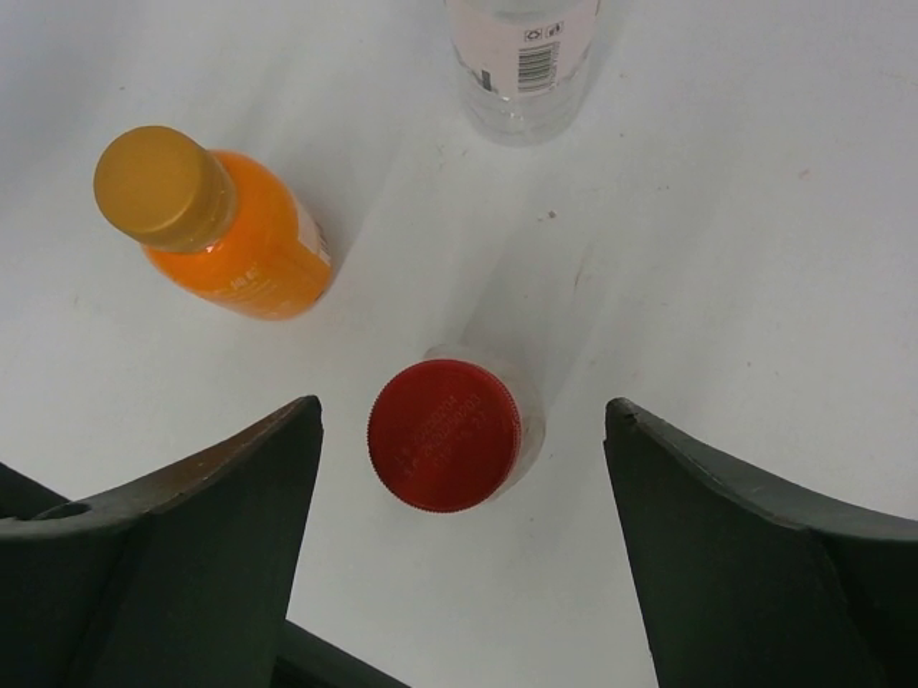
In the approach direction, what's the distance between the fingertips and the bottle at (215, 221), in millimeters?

Around 80 mm

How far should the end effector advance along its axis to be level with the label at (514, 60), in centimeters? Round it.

Around 15 cm

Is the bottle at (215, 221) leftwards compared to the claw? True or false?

True

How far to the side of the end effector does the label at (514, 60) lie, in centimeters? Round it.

Right 2 cm

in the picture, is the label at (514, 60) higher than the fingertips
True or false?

True

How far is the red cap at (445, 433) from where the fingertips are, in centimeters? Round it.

Around 1 cm

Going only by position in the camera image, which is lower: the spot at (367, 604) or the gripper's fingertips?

The spot at (367, 604)

